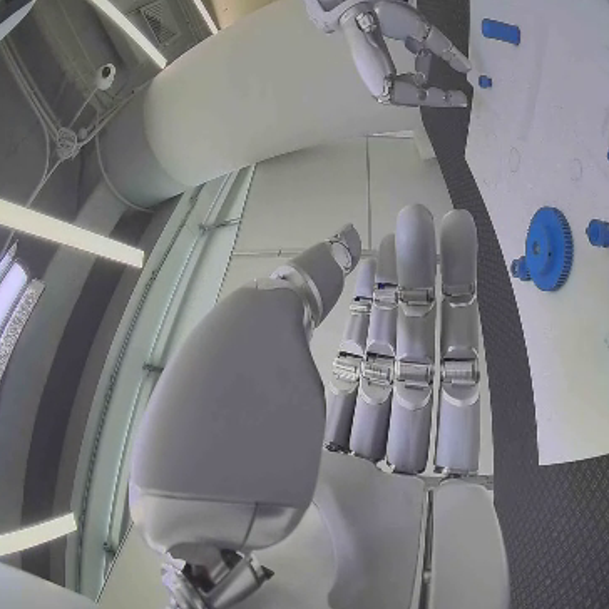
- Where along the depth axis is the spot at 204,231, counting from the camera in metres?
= 2.02
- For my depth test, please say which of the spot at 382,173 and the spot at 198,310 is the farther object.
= spot at 198,310
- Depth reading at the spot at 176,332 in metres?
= 1.55
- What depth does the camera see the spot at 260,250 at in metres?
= 1.41
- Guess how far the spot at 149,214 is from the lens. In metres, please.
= 1.78
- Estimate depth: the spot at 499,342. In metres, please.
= 0.26
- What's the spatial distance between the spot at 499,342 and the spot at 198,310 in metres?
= 1.70
